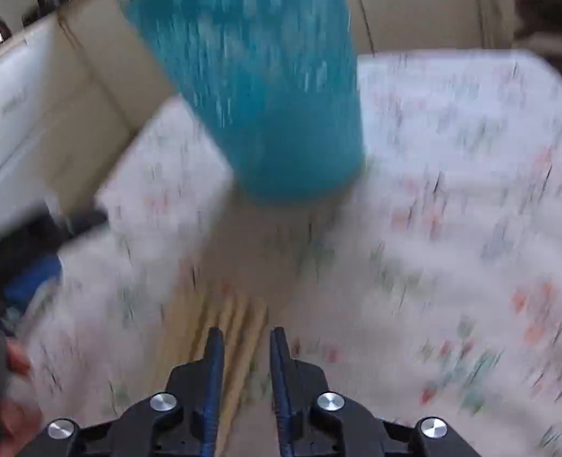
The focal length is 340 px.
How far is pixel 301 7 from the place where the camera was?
135 mm

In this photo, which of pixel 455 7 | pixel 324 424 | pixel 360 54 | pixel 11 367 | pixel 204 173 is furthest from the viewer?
pixel 360 54

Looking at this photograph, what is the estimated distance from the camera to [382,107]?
0.274m

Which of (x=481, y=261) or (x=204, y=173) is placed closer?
(x=481, y=261)

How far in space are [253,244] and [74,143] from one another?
4.232 feet

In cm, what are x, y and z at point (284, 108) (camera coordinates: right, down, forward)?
(0.3, -6.5, 17.2)

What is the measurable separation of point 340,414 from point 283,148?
0.154 meters

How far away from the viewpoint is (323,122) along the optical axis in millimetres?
188

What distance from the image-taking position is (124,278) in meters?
0.222

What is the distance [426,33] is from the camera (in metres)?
0.833

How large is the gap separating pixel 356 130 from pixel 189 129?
20.7cm

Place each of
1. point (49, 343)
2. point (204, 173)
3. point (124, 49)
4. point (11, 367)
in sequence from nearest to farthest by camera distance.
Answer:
1. point (11, 367)
2. point (49, 343)
3. point (204, 173)
4. point (124, 49)

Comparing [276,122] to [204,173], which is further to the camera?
[204,173]

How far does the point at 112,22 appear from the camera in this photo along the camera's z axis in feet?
3.267

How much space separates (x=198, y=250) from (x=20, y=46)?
4.319ft

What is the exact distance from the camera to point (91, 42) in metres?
1.073

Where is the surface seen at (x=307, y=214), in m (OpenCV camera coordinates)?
(0.017, -0.009, 0.213)

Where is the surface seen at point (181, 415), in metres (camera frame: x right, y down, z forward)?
(-0.023, 0.044, 0.068)

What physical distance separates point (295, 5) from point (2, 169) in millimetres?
1198

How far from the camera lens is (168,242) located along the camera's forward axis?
0.769 feet

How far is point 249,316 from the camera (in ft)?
0.569

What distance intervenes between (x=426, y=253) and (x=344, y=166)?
8.2cm

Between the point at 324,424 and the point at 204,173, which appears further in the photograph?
the point at 204,173
